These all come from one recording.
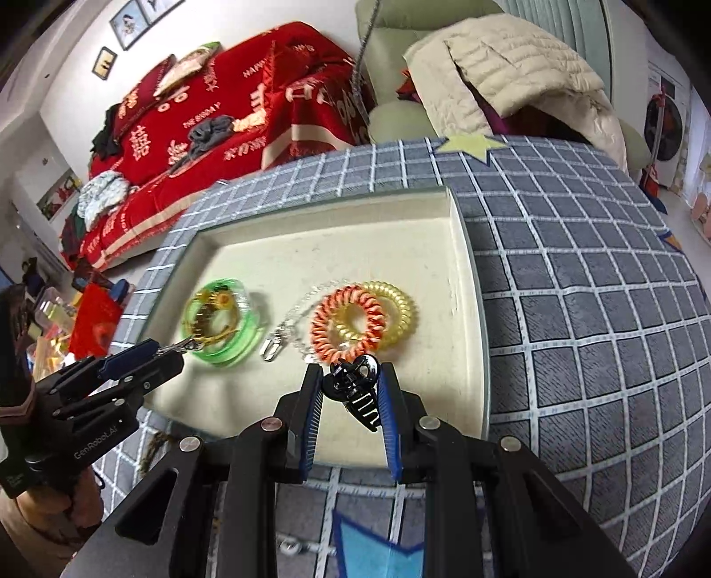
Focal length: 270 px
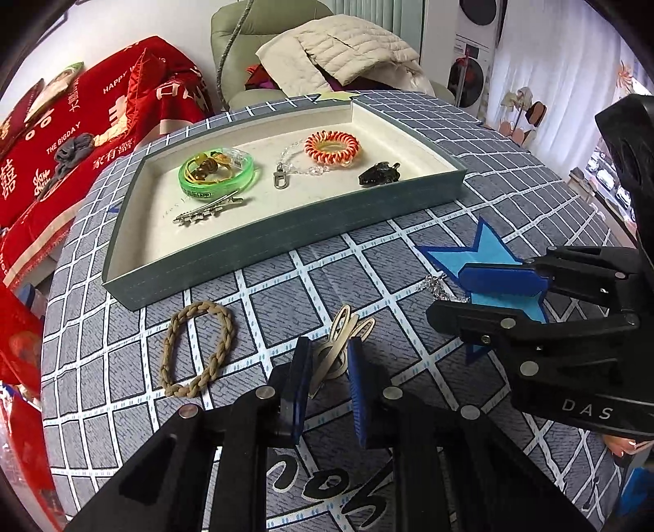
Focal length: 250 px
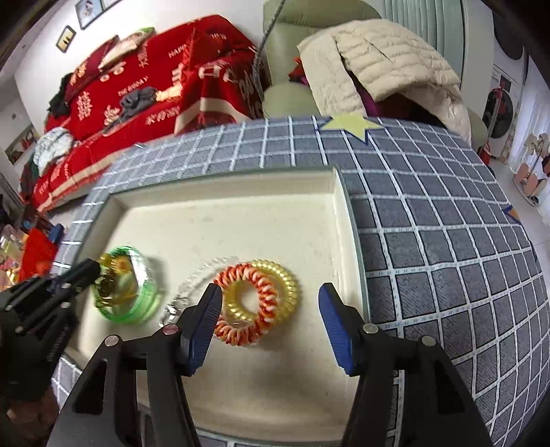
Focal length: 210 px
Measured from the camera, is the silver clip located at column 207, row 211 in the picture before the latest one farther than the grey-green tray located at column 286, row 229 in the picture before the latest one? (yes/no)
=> Yes.
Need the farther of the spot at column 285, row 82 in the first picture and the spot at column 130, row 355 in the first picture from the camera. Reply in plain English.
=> The spot at column 285, row 82 in the first picture, it's more distant.
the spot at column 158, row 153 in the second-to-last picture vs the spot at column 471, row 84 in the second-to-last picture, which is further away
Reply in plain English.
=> The spot at column 471, row 84 in the second-to-last picture is further.
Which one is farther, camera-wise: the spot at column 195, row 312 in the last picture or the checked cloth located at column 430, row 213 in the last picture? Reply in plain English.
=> The checked cloth located at column 430, row 213 in the last picture is the farther one.
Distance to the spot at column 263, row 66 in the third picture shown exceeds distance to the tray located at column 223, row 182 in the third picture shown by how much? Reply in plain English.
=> The gap is 89.2 cm.
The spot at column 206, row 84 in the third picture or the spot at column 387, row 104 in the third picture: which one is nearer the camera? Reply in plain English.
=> It looks like the spot at column 387, row 104 in the third picture is nearer.
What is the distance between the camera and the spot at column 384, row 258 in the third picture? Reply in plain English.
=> About 15.8 cm from the camera.
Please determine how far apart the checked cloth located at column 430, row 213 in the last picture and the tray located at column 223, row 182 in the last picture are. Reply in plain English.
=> Around 22.0 cm, point to point.
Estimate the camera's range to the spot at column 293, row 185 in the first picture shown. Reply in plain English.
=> 35.0 cm or so.
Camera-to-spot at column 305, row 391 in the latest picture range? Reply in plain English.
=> The depth is 11.0 cm.
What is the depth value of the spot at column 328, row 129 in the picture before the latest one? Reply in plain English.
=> Roughly 29.3 cm from the viewpoint.
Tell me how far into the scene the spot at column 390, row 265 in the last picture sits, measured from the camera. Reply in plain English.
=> It's about 15.3 cm away.
